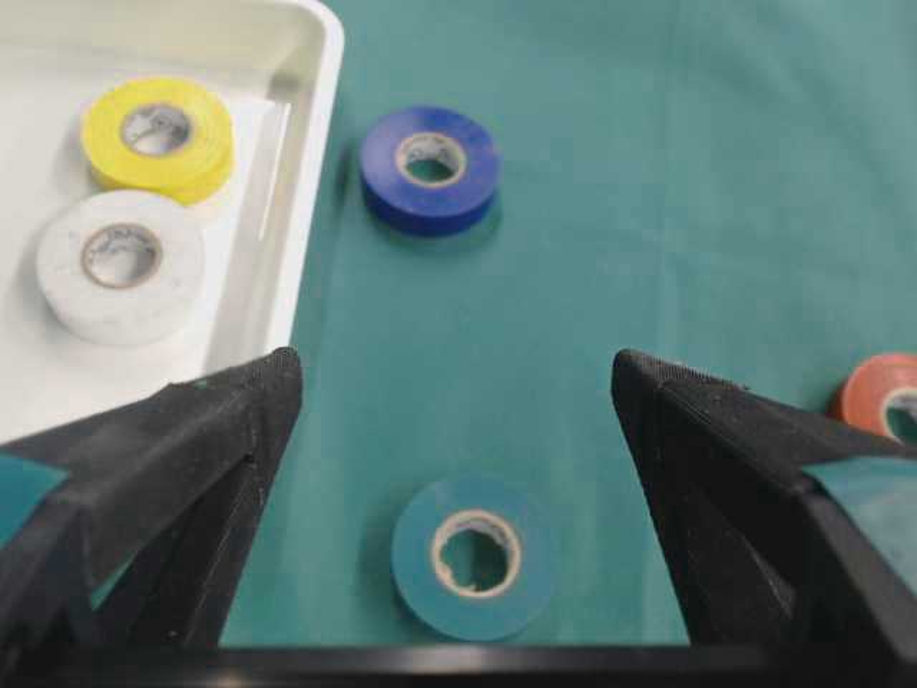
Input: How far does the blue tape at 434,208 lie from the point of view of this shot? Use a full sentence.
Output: The depth of the blue tape at 434,208 is 46.8 centimetres.
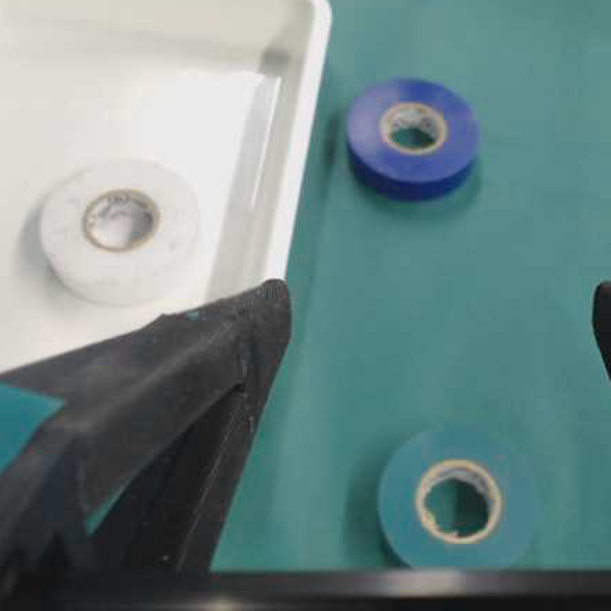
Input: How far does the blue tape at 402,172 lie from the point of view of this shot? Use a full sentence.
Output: The depth of the blue tape at 402,172 is 47.6 centimetres.
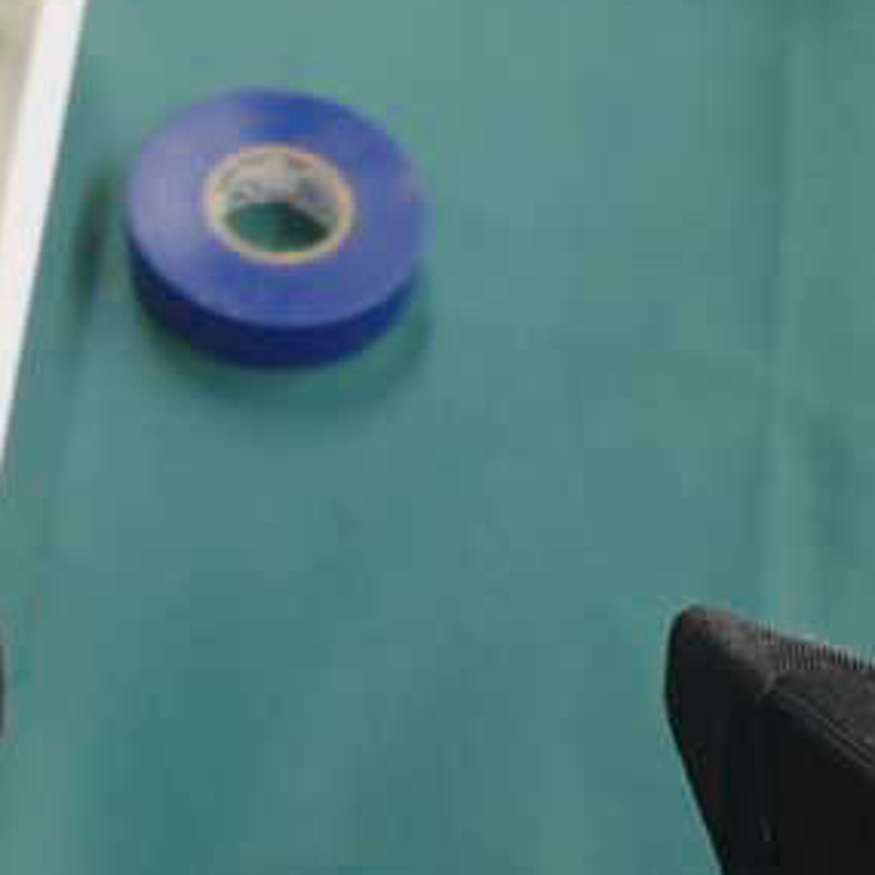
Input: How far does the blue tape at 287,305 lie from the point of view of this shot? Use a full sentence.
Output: The depth of the blue tape at 287,305 is 46.8 centimetres.
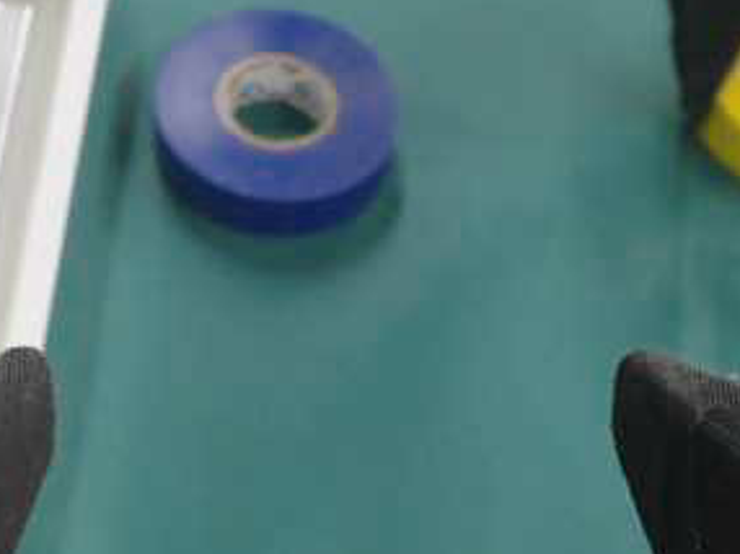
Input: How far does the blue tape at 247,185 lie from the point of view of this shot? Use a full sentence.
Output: The depth of the blue tape at 247,185 is 47.7 centimetres.
